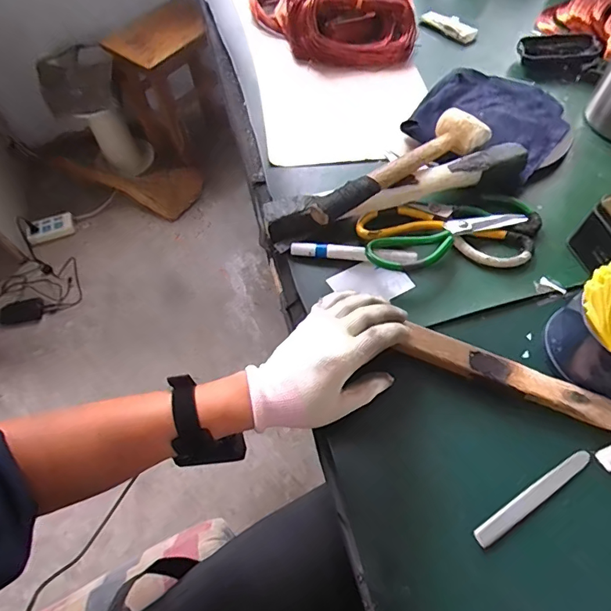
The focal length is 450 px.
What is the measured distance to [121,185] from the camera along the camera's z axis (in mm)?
1643

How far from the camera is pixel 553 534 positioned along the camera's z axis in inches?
15.01

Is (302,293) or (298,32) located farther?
(298,32)

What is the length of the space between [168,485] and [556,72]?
1.221 metres

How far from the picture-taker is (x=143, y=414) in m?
0.413

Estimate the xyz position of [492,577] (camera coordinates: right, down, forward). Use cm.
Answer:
(15.3, 22.2, 36.6)

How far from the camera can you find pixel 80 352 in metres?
1.348

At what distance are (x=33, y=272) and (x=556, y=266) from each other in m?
1.581

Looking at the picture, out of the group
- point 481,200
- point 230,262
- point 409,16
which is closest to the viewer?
point 481,200

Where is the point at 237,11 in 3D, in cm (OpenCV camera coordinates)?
(-11.8, -51.4, 78.4)

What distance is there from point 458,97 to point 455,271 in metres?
0.300

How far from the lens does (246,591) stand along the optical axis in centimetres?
49.4

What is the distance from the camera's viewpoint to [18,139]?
1785 millimetres

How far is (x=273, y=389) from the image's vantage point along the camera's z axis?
0.419 metres

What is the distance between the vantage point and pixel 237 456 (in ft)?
1.535

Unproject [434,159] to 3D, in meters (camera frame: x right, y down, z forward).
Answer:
(0.160, -0.181, 0.554)

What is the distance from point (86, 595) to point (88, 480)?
0.295 metres

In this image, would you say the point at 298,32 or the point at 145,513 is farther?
the point at 145,513

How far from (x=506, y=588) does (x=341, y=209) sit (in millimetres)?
381

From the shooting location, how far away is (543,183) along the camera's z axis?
60.2 centimetres

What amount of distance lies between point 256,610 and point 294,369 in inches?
10.77

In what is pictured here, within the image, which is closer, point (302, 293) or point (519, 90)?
point (302, 293)

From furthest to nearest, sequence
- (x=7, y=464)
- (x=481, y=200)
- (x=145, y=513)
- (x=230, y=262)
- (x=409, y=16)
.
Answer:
(x=230, y=262), (x=145, y=513), (x=409, y=16), (x=481, y=200), (x=7, y=464)
